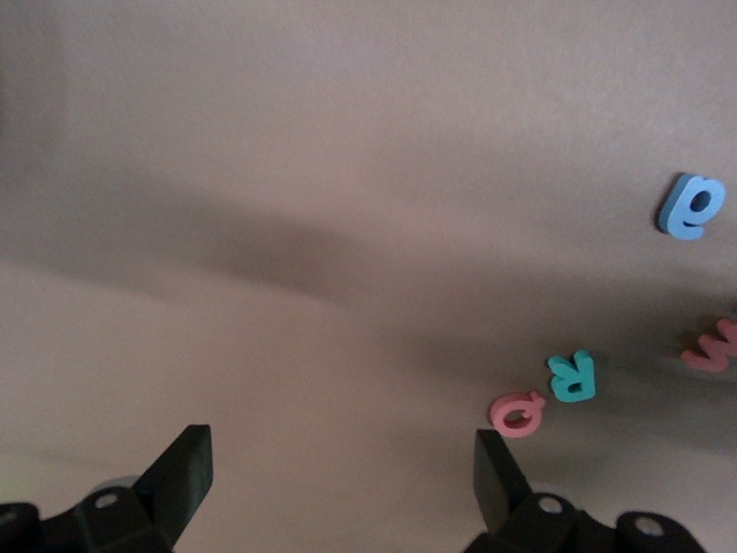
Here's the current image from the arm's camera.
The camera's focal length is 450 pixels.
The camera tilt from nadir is 25°.
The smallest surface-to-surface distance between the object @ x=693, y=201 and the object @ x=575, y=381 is 0.083 meters.
